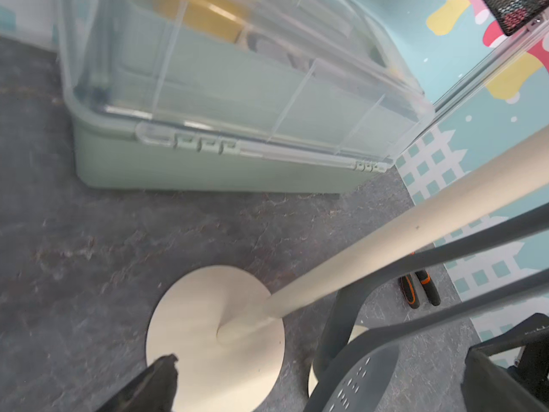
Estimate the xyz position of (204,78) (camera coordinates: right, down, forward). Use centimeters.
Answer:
(-5.1, -9.1, 23.1)

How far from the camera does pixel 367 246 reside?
149 millimetres

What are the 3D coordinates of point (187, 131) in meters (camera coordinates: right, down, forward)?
(-0.070, -0.059, 0.255)

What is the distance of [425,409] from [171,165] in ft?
1.49

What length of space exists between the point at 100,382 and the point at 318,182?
317mm

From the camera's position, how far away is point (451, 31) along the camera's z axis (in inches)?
20.67

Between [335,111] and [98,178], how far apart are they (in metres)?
0.24

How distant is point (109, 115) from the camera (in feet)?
0.74

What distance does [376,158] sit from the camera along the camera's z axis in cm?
42.0

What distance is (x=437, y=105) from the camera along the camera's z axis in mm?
695

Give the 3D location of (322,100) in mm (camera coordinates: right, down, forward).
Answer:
(51, -101, 290)

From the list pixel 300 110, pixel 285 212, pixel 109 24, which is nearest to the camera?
pixel 109 24

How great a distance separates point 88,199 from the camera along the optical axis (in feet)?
1.00

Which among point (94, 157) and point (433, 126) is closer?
point (94, 157)

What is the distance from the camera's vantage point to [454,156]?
67.8cm

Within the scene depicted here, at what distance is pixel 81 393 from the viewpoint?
0.23 meters

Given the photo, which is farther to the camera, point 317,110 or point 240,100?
point 317,110

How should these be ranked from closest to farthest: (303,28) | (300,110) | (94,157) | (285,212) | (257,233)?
1. (303,28)
2. (94,157)
3. (300,110)
4. (257,233)
5. (285,212)

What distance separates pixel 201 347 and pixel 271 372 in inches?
3.06

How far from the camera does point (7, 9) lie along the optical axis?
367 mm

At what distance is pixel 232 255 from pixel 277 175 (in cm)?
10.7

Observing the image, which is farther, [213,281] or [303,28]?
[213,281]

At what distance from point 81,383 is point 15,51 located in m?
0.32
